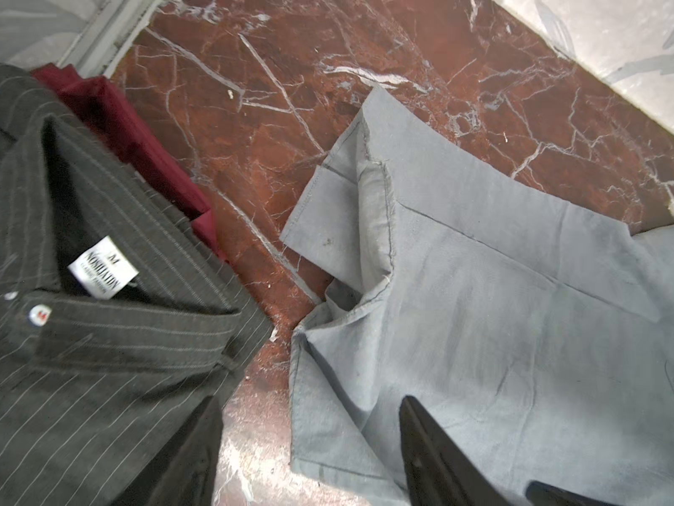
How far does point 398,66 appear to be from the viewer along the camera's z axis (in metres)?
0.33

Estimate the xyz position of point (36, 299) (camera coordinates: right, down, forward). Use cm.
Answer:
(-17.2, 2.5, 14.6)

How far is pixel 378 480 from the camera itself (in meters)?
0.19

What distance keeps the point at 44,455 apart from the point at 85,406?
39 millimetres

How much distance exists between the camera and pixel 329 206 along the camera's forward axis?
0.28m

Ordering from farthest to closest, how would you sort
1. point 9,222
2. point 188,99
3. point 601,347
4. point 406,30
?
point 601,347 > point 406,30 > point 188,99 > point 9,222

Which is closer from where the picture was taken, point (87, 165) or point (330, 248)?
point (87, 165)

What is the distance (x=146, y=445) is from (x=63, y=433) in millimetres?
47

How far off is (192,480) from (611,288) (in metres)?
0.49

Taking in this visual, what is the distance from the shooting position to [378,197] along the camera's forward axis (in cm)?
23.8

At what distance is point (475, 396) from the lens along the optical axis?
0.31 m

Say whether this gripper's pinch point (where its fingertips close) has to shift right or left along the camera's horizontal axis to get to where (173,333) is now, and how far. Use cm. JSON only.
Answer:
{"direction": "left", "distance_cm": 9.2}

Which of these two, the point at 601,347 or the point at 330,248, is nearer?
the point at 330,248

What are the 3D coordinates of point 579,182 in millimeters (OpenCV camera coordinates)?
(307, -85, 395)

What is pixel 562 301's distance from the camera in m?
0.36

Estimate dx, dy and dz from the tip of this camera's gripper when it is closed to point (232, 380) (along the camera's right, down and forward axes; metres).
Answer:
(-0.063, 0.032, 0.097)

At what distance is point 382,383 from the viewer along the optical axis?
0.28 m

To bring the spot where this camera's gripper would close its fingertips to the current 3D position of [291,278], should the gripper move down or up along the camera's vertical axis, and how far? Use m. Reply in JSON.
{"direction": "up", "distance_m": 0.028}

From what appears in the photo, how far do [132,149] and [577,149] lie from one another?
1.678 feet

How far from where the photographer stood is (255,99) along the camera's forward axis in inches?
11.02

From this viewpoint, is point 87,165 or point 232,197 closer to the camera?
point 87,165

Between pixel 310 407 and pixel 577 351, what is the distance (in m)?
0.33

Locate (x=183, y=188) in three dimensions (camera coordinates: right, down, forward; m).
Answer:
(-0.119, -0.046, 0.208)

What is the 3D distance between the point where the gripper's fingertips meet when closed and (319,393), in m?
0.14

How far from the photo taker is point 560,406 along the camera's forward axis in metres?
0.34

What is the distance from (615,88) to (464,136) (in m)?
0.30

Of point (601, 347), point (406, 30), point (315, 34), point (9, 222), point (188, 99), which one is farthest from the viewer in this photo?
point (601, 347)
